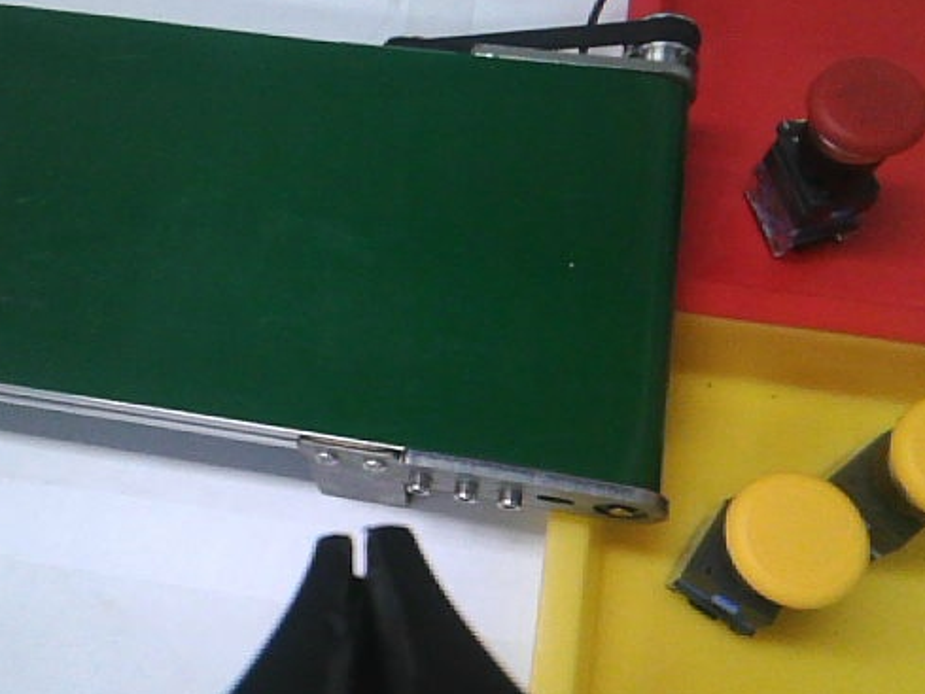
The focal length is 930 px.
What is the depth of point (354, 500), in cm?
35.6
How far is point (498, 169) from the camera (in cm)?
32.0
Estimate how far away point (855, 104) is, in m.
0.31
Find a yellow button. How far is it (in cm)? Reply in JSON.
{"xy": [793, 528], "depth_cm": 26.3}
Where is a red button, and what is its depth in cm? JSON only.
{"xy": [869, 108], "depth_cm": 30.9}
